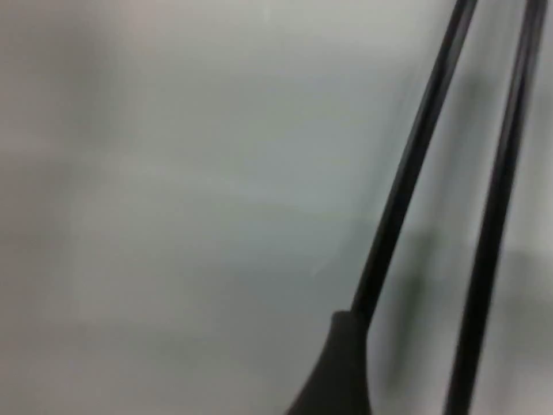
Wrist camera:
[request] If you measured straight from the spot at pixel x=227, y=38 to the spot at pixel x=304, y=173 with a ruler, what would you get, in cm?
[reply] 4.1 centimeters
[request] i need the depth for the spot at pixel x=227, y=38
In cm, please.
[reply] 13.7 centimeters
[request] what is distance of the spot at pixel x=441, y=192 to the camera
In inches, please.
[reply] 5.8 inches
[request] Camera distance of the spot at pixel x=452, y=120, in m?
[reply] 0.142 meters
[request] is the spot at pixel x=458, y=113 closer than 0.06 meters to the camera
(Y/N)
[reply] N
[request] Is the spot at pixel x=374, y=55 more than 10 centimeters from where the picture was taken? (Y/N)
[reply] Y
